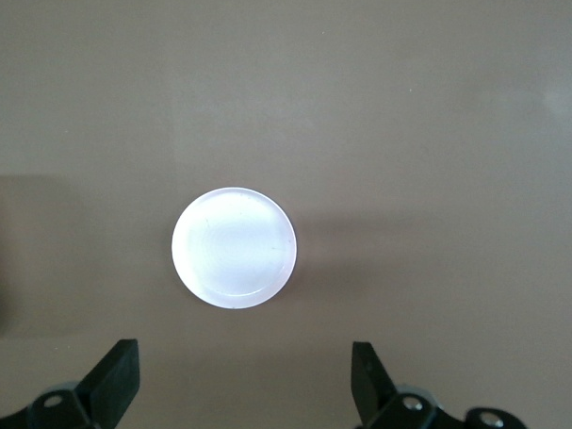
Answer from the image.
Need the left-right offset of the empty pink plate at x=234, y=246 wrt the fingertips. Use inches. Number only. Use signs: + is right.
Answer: -1.7
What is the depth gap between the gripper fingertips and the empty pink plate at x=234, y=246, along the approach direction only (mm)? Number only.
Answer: 392
